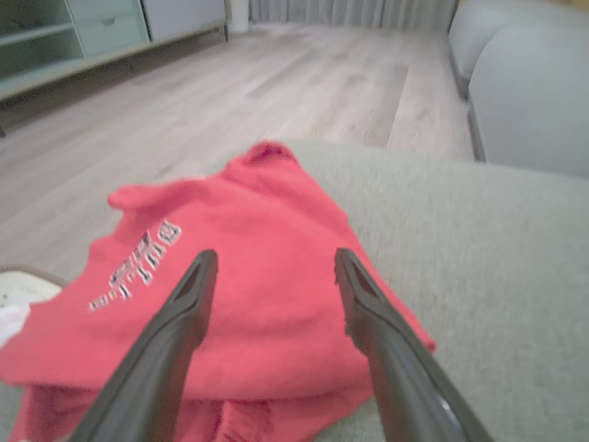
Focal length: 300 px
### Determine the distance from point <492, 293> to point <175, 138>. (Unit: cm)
119.3 centimetres

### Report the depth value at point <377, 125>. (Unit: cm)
124.5 centimetres

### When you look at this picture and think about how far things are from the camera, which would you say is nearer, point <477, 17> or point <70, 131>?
point <70, 131>

